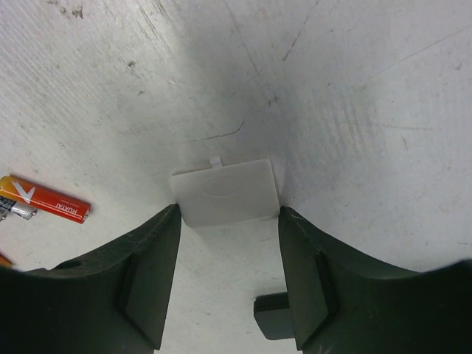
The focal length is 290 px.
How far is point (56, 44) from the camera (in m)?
0.11
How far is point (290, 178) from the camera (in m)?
0.14
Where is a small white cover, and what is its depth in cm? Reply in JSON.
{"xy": [218, 195], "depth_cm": 14.1}
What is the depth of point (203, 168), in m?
0.14
